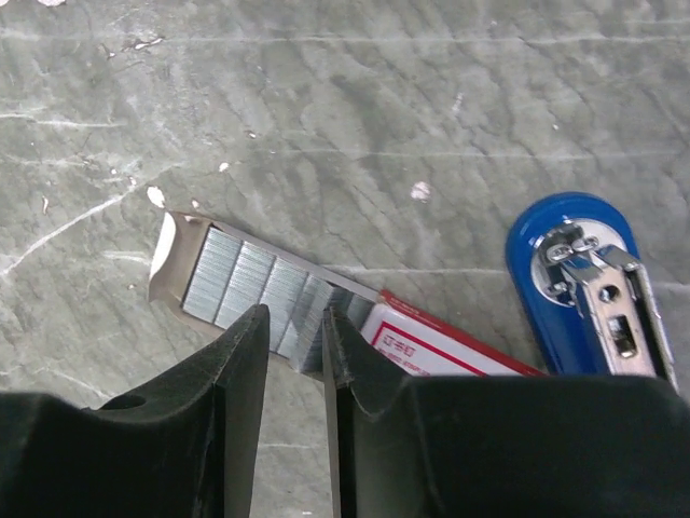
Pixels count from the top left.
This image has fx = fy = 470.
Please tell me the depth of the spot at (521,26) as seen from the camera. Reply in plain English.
It's about 14.4 cm away.
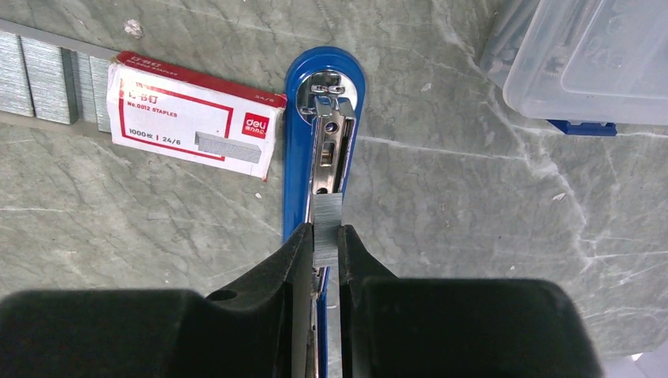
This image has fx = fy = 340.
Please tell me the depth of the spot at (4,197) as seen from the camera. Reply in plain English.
It's about 17.1 cm away.
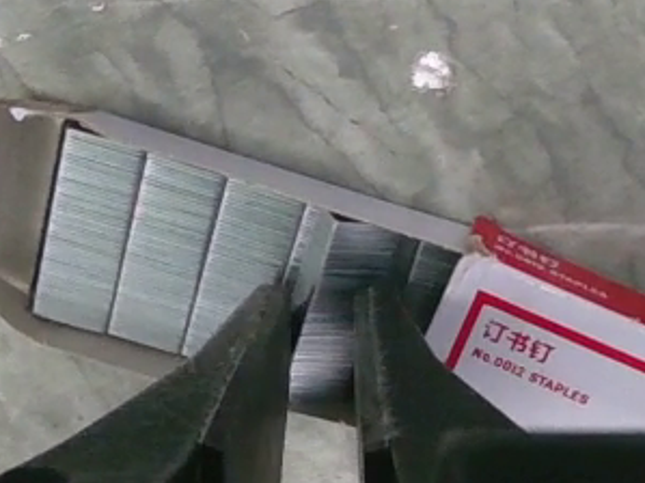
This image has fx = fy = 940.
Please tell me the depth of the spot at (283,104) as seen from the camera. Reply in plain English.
It's about 14.6 cm away.
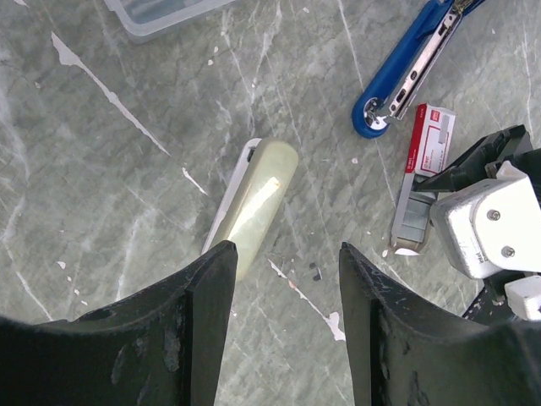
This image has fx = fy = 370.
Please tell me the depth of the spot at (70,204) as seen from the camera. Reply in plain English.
It's about 25.2 cm away.
